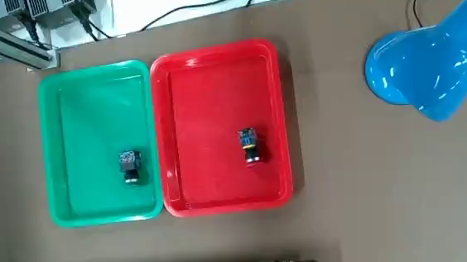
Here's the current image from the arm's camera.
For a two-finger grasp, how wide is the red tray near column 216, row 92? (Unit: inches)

10.2 in

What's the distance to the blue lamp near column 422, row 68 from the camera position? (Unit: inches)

12.7 in

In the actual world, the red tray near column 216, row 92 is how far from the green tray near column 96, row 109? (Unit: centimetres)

27.6 cm

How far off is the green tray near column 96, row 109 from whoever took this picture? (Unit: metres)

0.704 m

